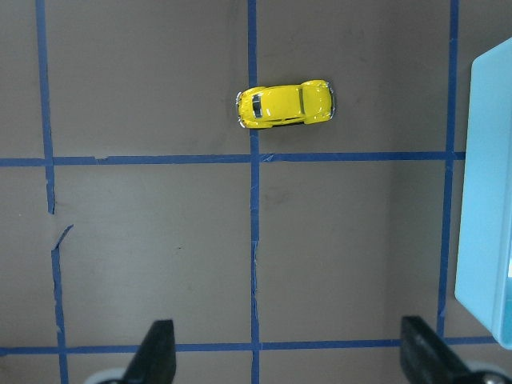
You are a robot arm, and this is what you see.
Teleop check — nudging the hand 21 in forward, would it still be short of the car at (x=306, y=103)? No.
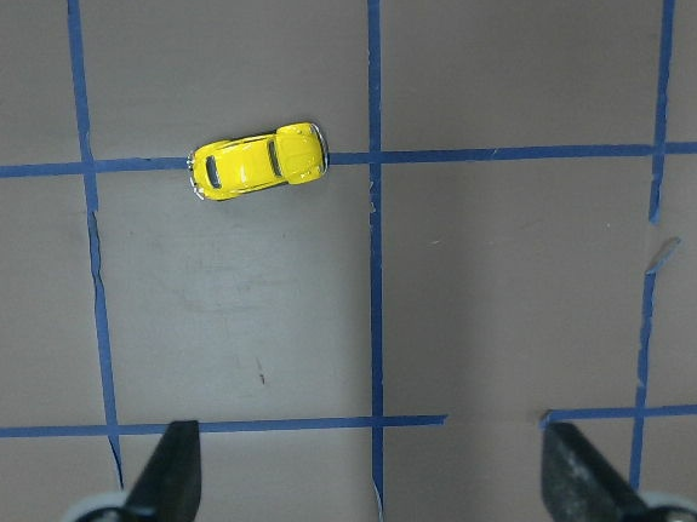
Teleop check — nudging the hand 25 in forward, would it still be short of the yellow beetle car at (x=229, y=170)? No.
